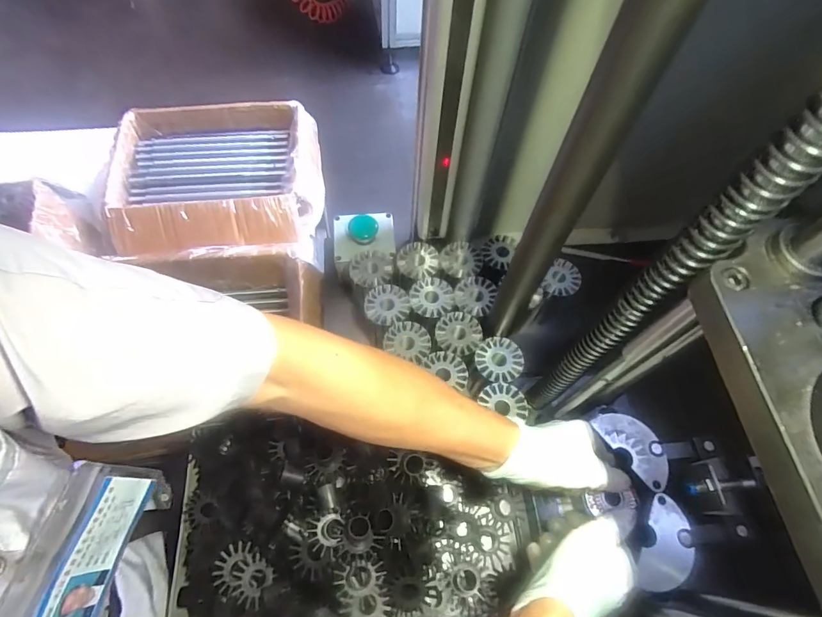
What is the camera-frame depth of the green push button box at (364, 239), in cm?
56.8
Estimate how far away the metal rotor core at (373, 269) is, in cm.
53.9
